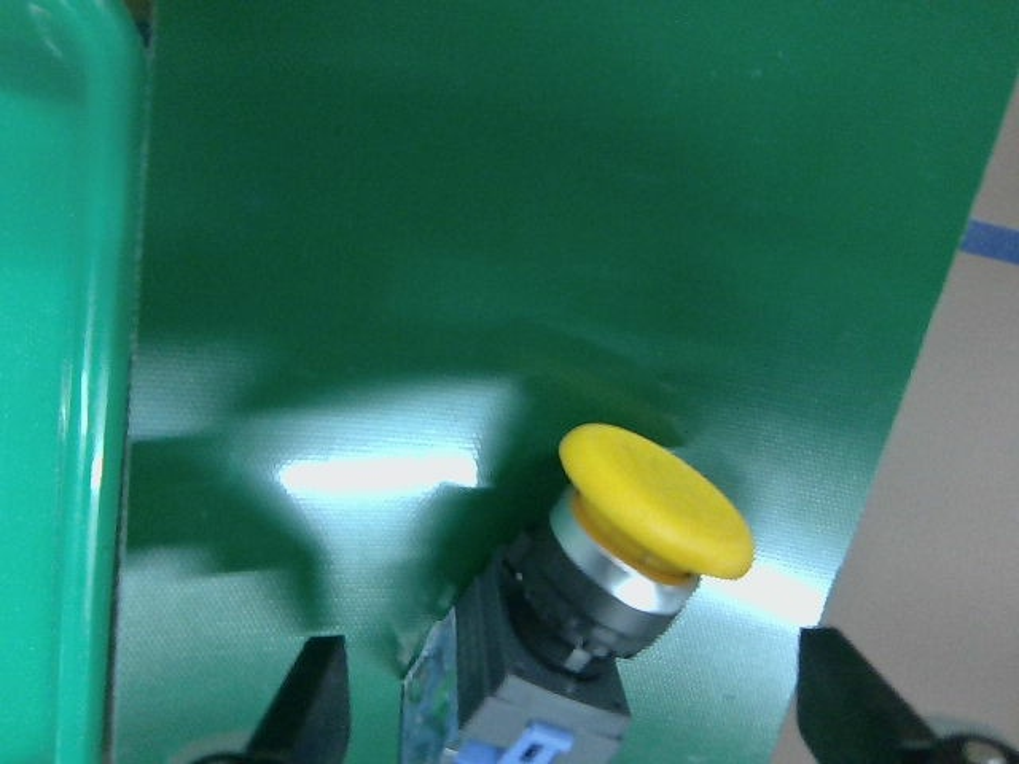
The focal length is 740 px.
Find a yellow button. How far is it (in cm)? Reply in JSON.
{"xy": [645, 505], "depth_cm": 12.0}
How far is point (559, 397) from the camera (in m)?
0.14
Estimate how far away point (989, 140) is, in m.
0.14
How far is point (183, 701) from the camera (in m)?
0.15
